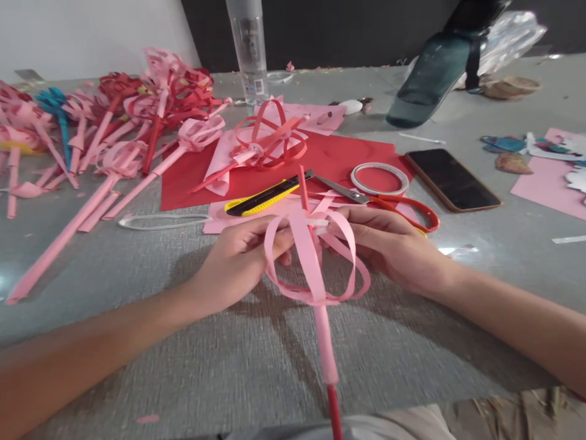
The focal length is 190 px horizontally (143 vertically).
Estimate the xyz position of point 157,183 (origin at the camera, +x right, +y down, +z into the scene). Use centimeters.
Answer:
(-23.1, -8.1, 31.4)

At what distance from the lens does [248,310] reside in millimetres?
208

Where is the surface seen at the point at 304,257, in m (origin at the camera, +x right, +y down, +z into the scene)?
(0.008, 0.037, 0.144)

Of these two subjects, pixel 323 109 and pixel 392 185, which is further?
pixel 323 109

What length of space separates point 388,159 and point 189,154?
0.368m

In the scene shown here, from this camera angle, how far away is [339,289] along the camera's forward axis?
0.225 metres

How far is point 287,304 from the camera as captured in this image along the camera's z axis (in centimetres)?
21.3

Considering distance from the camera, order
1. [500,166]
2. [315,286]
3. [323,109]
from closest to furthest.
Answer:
[315,286] < [500,166] < [323,109]

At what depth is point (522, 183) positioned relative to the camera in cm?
33.6

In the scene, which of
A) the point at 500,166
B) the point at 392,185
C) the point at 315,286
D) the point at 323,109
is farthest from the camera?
the point at 323,109

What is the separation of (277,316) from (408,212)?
0.252 m

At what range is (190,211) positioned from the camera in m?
0.282

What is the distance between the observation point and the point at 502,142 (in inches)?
15.45

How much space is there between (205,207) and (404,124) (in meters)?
0.462

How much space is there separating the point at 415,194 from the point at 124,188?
475 mm

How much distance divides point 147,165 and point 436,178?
1.898 feet

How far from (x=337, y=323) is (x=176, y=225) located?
260 mm

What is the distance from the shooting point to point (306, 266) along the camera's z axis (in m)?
0.144

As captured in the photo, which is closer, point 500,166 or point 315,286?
point 315,286

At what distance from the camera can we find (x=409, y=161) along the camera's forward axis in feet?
1.150

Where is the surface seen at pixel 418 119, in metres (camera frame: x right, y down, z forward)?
(0.253, -0.270, 0.405)

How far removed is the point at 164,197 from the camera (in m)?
0.297
